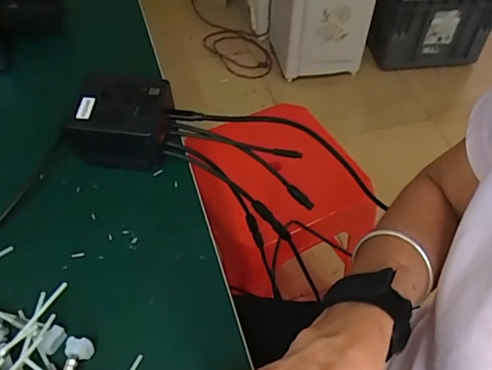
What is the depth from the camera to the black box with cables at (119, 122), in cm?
42.1
